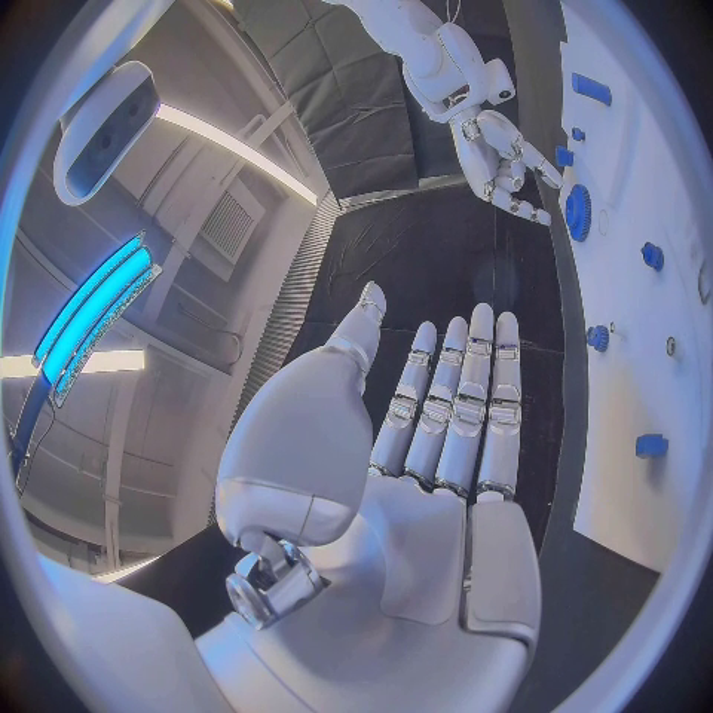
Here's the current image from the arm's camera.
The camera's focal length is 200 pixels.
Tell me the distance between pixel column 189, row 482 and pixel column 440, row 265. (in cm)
about 242.2 cm

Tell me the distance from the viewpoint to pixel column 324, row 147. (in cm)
about 95.7 cm

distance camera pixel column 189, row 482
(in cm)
about 137.0 cm

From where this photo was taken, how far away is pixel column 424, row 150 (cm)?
about 85.5 cm

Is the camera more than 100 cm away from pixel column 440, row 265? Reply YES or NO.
NO

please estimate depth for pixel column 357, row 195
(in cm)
about 115.1 cm

